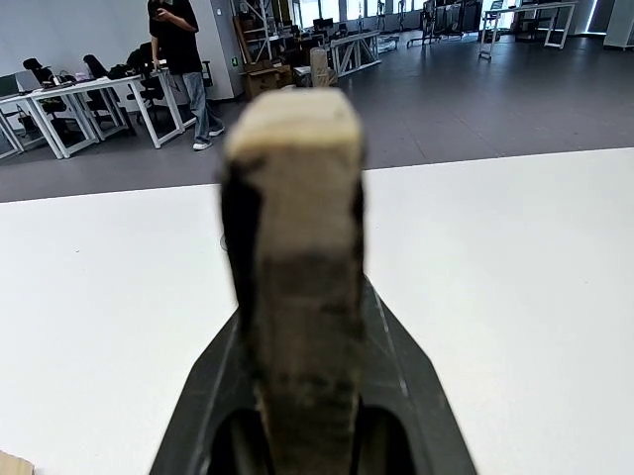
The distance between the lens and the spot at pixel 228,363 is 6.4cm.
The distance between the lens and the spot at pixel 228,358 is 6.6cm.
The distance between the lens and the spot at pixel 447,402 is 5.7cm.
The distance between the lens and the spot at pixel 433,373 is 6.1cm.
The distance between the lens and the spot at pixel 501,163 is 31.1cm.
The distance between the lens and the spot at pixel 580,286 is 18.2cm.
